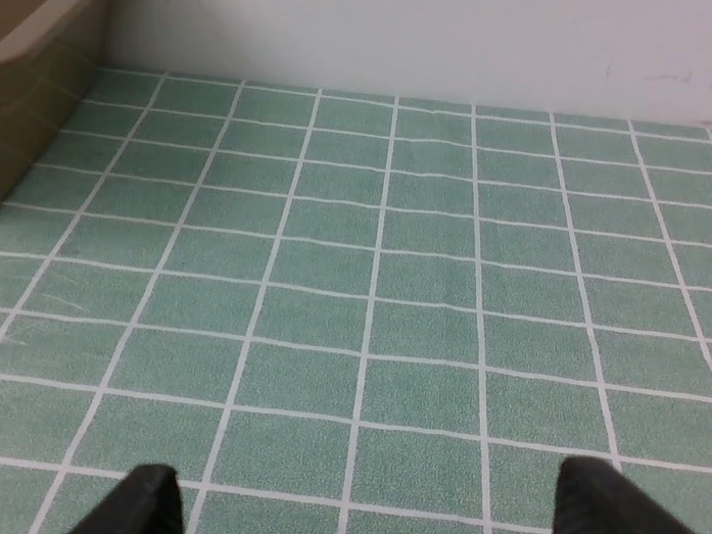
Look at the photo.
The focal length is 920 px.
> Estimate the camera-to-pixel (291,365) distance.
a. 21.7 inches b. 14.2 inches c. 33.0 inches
b
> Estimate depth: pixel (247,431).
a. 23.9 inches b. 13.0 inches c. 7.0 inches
b
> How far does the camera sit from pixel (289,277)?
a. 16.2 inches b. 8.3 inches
a
